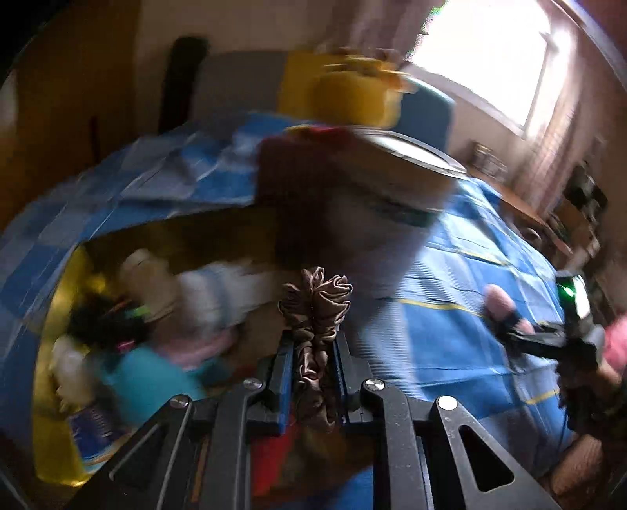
Looking at this photo, what's the depth of pixel x=263, y=231? Reply in plain English.
Looking through the camera, pixel x=263, y=231 is about 28.9 cm away.
How much distance separates the camera from pixel x=347, y=460? Reply in plain English.
Pixel x=347, y=460 lies at roughly 14.5 cm from the camera.
Depth-wise, how much farther is the tin near x=392, y=184 than the brown satin scrunchie near x=315, y=309? Reply in plain English.
Depth-wise, the tin near x=392, y=184 exceeds the brown satin scrunchie near x=315, y=309 by 6.8 cm.
how far is the bear near x=352, y=93 from pixel x=440, y=127 in real life
Reply in plain English.
The distance separating pixel x=440, y=127 and the bear near x=352, y=93 is roughly 92.4 cm.
Let me know the depth of the bear near x=352, y=93. Reply in plain English.
The photo places the bear near x=352, y=93 at a depth of 20.5 cm.
